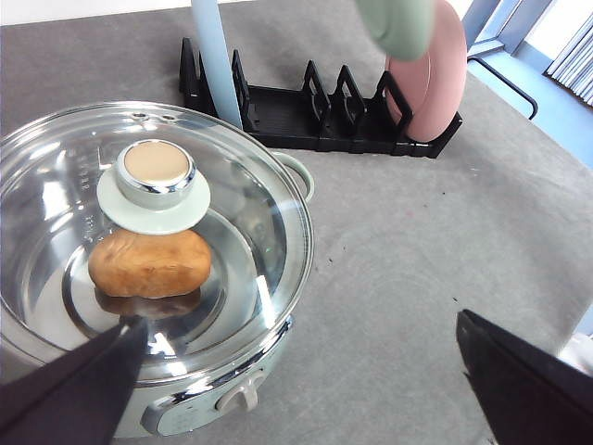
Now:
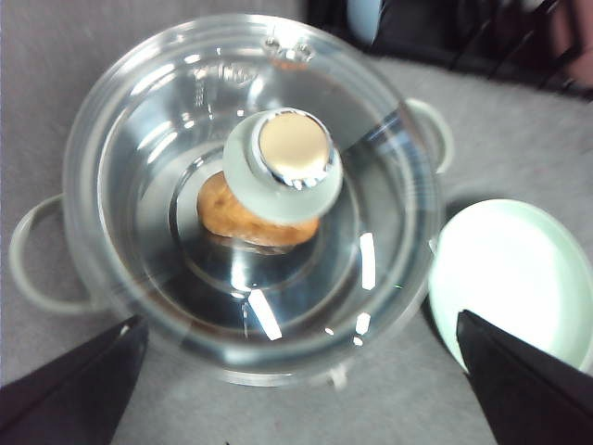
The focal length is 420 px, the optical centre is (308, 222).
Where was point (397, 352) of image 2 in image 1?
[322, 391]
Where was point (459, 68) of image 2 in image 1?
[322, 148]
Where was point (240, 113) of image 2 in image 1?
hidden
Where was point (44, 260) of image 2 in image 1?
out of view
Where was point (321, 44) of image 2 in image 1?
[182, 113]
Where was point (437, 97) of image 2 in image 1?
[310, 170]
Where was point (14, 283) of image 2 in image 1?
out of view
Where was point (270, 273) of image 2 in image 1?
[176, 332]
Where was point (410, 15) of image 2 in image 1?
[274, 115]
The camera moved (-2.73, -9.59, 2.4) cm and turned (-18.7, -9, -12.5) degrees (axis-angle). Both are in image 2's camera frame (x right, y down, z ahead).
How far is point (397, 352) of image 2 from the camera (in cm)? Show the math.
In image 1: (322, 391)
Lens distortion: small
Without the rotation = (322, 391) rotated by (18.7, 9, 12.5) degrees = (365, 253)
Disparity in y = 253 - 352 = -99 px
Pixels from centre = 253 - 222 = 31 px
Depth = (focal length * move down - pixels from centre * move ahead) / disparity = (420 * (-9.59) - 31 * 2.4) / (-99) = (-4027.8 - 74.4) / (-99) = -4102.2 / (-99) = 41.4 cm
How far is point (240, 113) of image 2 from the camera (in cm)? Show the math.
In image 1: hidden, so can't triangulate
Estimated depth ~ 35.4 cm
